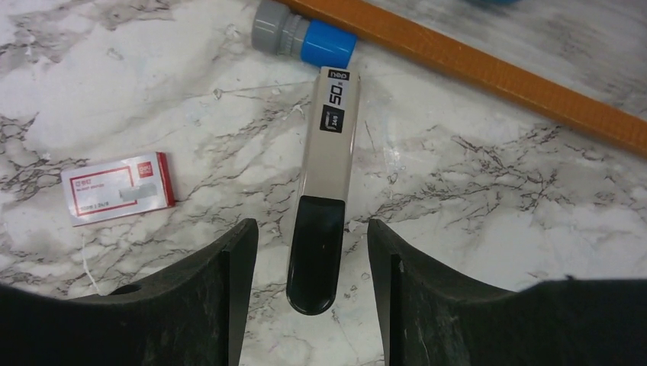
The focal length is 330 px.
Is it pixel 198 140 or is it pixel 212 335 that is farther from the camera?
pixel 198 140

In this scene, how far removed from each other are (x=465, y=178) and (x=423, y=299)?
0.188 meters

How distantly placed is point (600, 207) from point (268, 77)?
0.254 m

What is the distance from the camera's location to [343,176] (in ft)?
0.613

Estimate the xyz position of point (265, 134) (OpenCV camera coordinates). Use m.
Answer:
(-0.043, -0.036, 0.234)

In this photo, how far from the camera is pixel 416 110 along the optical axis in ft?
0.763

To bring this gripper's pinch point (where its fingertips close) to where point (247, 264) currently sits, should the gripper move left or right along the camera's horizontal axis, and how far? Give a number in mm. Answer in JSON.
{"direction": "left", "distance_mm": 25}

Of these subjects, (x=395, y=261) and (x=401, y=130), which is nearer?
(x=395, y=261)

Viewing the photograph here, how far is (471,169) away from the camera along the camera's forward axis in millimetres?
233

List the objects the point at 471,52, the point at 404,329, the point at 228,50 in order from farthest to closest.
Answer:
the point at 228,50
the point at 471,52
the point at 404,329

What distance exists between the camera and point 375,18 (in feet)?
0.682

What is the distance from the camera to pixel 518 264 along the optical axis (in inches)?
9.23

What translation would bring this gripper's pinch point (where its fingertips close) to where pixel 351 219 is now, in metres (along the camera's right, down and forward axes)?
(0.024, 0.006, 0.085)

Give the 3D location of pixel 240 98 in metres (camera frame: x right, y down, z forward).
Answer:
(-0.060, -0.061, 0.233)

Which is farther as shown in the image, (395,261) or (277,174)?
(277,174)

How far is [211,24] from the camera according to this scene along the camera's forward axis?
9.15 inches

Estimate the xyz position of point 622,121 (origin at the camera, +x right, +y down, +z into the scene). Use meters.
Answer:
(0.190, -0.041, 0.209)

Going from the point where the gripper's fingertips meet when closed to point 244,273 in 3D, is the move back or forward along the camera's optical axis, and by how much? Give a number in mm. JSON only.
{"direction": "back", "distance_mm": 25}

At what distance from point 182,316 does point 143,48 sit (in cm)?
22.8

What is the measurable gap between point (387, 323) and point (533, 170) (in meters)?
0.189

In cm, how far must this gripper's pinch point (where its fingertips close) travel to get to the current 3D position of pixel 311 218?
3.2

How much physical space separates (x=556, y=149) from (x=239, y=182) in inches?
8.91

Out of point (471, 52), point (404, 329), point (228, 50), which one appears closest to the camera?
point (404, 329)

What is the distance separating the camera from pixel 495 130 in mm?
232

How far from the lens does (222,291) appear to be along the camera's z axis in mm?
96

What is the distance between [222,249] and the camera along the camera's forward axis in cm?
10.4

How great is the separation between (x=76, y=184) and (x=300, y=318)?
18.2cm
